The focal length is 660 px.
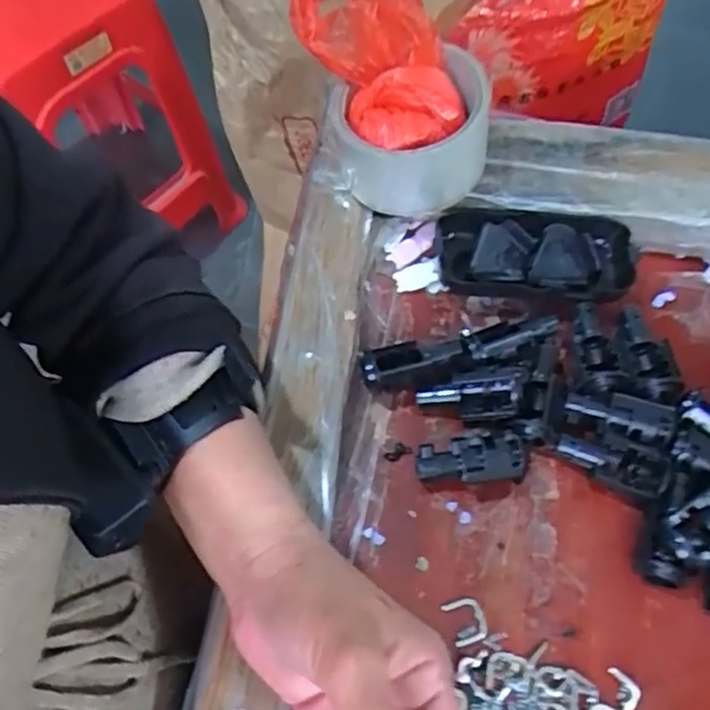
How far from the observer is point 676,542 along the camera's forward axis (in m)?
0.30

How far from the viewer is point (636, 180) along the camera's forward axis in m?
0.39

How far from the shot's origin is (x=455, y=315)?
385 millimetres

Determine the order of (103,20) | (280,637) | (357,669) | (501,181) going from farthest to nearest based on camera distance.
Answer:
(103,20) > (501,181) > (280,637) > (357,669)

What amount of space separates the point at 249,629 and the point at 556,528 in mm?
162

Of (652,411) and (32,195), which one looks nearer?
(32,195)

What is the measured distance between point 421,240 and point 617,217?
112mm

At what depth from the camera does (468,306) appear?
38.6 cm

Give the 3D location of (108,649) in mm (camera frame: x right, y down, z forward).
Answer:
(-100, 120, 268)

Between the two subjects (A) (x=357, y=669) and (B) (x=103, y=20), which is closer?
(A) (x=357, y=669)

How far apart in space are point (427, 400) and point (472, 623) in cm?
10.9

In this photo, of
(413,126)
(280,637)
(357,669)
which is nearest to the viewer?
(357,669)

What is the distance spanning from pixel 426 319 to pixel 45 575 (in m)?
0.24

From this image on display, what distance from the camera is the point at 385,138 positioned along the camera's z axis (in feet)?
1.15

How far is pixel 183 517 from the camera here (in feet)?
0.94

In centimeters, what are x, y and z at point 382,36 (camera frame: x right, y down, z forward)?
(1.5, -17.1, 35.3)

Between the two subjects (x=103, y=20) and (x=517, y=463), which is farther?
(x=103, y=20)

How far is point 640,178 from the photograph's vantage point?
393 millimetres

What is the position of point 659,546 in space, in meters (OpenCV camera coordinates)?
(0.137, 0.086, 0.306)

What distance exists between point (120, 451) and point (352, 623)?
12.1 cm

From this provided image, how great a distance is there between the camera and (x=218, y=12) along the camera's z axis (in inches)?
28.60

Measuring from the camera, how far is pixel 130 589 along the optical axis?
299mm

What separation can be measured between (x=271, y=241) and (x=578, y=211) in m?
0.84
